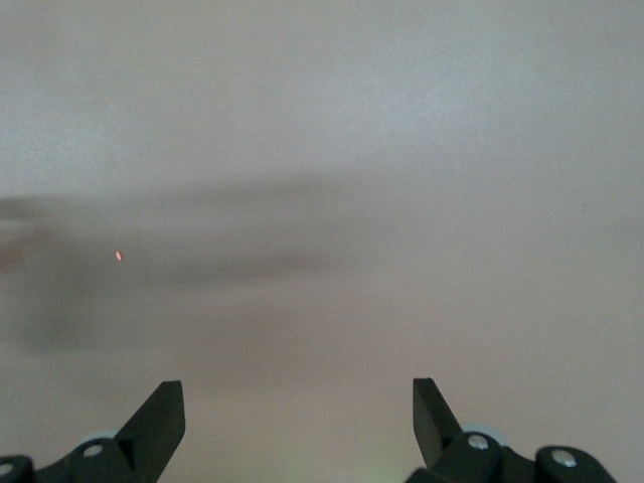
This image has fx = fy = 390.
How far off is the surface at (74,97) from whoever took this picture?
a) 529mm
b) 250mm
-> a) 529mm
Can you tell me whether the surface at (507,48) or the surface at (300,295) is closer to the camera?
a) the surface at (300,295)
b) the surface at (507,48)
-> b) the surface at (507,48)
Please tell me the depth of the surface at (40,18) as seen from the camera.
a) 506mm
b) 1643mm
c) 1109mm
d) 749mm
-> a) 506mm
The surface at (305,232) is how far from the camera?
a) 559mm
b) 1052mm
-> a) 559mm
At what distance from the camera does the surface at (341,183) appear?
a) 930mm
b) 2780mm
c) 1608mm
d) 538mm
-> d) 538mm
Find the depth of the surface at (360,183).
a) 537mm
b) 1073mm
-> a) 537mm
